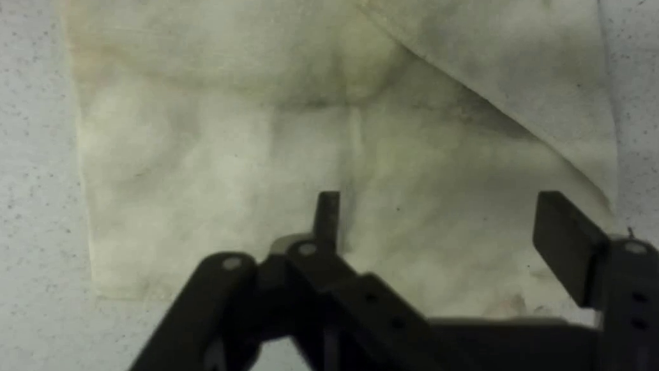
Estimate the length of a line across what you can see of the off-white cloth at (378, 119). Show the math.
True size: about 25.4 cm
Endpoints: (78, 119), (611, 119)
Size in pixels = 611 - 78 = 533 px
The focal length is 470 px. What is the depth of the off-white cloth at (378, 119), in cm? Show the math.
Depth = focal length * true size / size in pixels = 470 * 25.4 / 533 = 22.4 cm
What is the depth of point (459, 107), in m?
0.23
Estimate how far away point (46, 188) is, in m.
0.24
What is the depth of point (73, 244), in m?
0.25
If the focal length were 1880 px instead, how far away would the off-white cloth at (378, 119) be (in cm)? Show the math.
Depth = focal length * true size / size in pixels = 1880 * 25.4 / 533 = 89.6 cm
